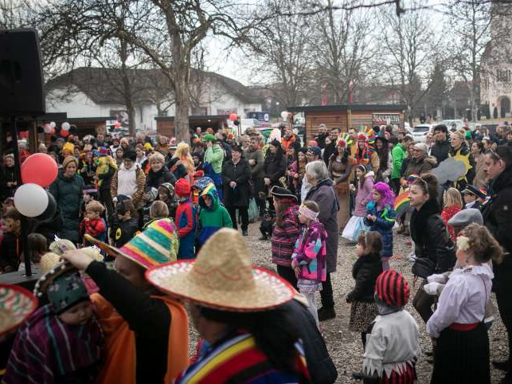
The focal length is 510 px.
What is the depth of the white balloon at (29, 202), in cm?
387.5
